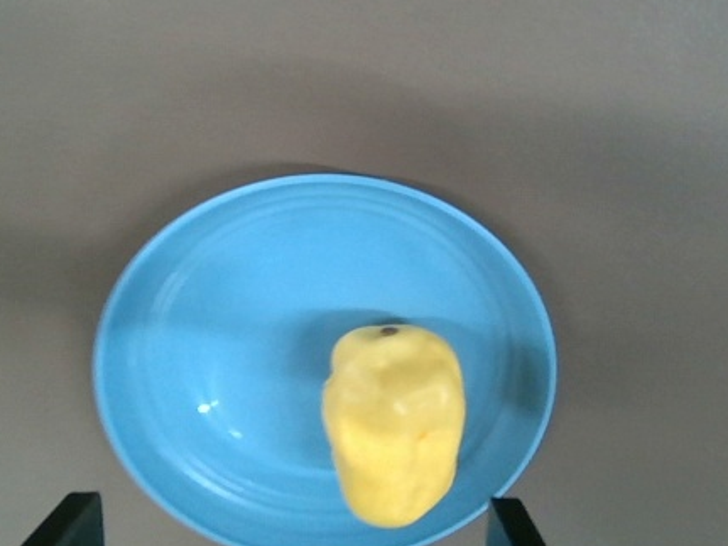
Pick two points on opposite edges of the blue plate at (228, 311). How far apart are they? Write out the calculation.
Actual size: about 19.6 cm
Edge pixels: (95, 369), (554, 369)
Size in the image = 554 - 95 = 459 px
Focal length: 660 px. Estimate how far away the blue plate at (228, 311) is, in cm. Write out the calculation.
Distance from the camera = focal length * actual size / size in the image = 660 * 19.6 / 459 = 28.2 cm
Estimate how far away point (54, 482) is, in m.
0.328
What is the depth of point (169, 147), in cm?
26.1
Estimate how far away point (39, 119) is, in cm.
25.6
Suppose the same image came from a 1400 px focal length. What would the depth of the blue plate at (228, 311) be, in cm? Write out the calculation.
Distance from the camera = focal length * actual size / size in the image = 1400 * 19.6 / 459 = 59.8 cm
